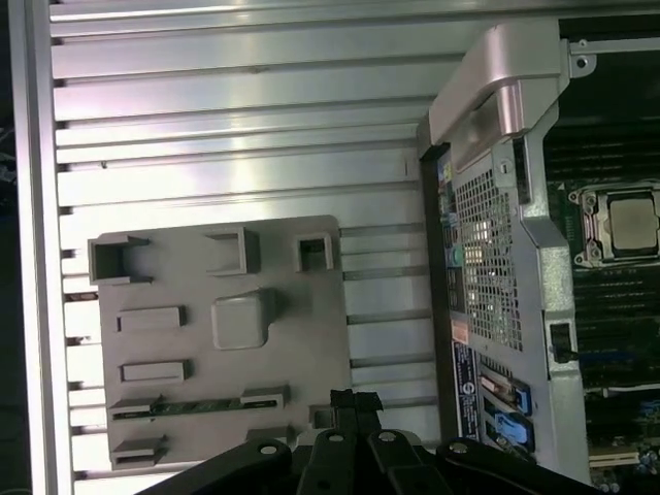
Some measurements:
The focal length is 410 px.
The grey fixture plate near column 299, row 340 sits 36.4 cm from the camera.
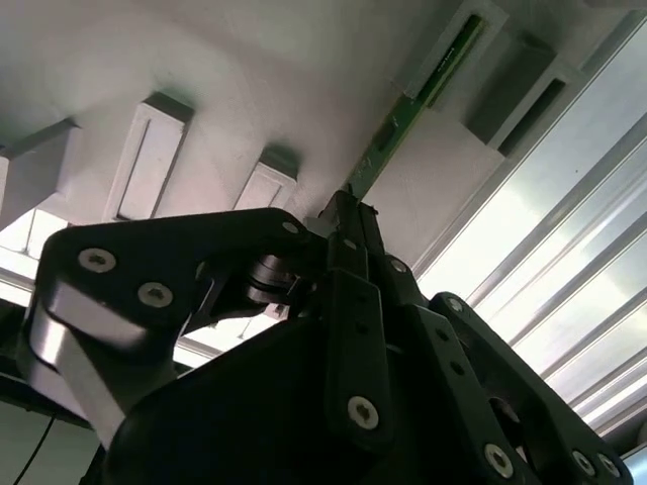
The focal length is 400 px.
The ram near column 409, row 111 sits 14.4 cm from the camera.
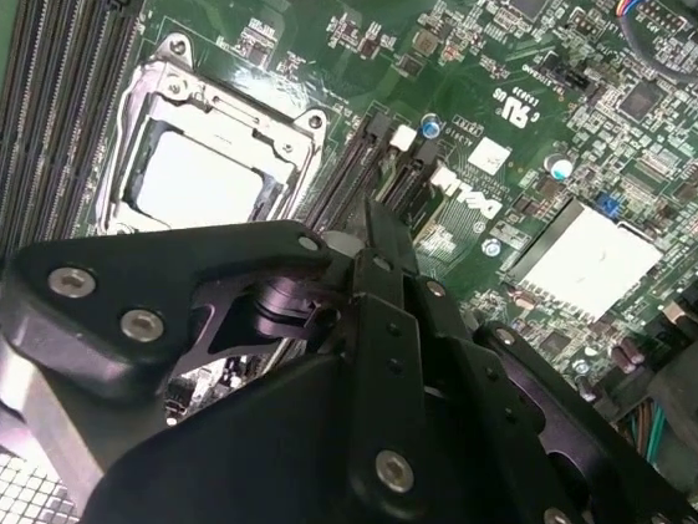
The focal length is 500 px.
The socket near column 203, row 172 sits 19.3 cm from the camera.
